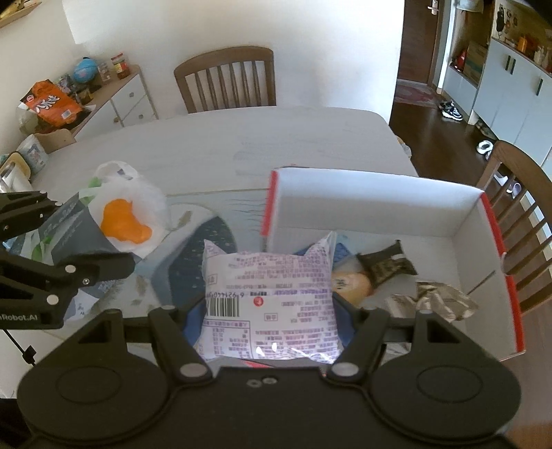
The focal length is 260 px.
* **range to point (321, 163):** 447 mm
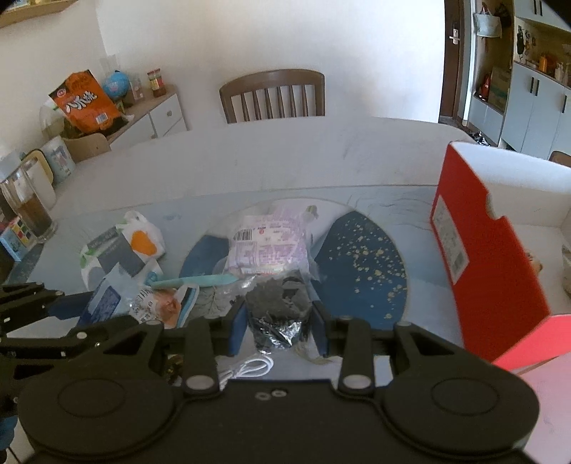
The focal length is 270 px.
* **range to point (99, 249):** 269 mm
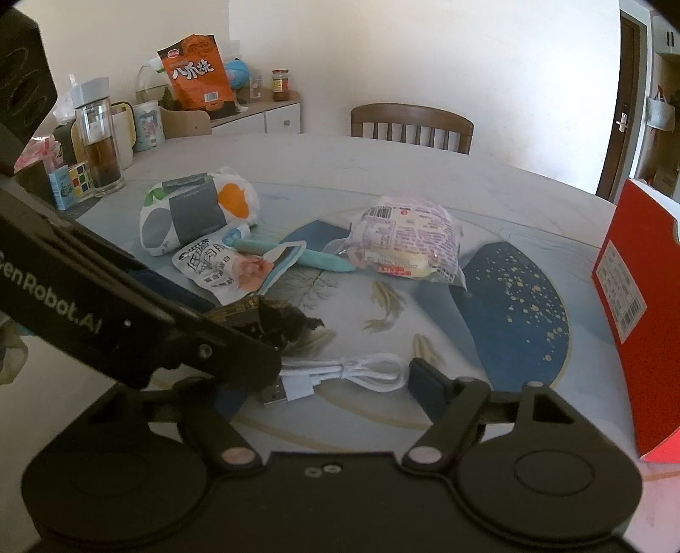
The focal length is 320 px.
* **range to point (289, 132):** 1124 mm
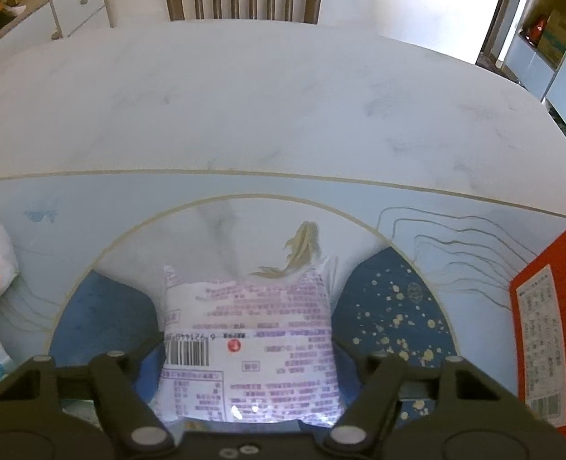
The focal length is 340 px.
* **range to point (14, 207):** 210 mm
